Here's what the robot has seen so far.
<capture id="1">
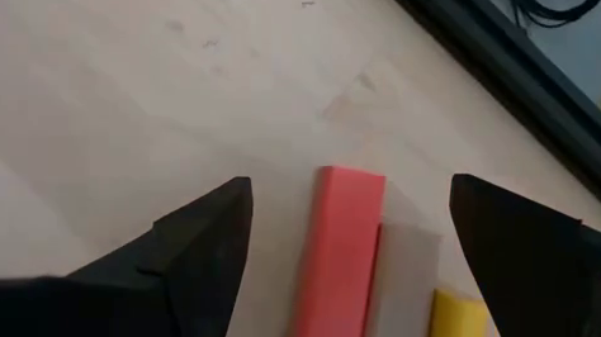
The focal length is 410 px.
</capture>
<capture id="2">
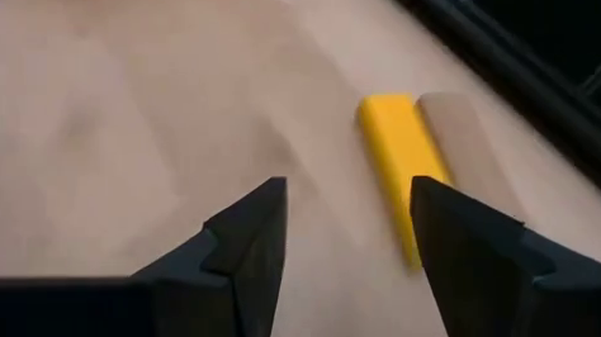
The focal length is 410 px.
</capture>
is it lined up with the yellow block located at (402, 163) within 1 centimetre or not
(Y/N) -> N.
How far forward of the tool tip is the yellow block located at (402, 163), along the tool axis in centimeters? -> 5.5 centimetres.
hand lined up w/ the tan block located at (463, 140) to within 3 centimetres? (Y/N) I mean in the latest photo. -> N.
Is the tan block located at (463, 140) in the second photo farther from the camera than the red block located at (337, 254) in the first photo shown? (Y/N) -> Y.
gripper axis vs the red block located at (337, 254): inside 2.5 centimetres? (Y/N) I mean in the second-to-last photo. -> N.
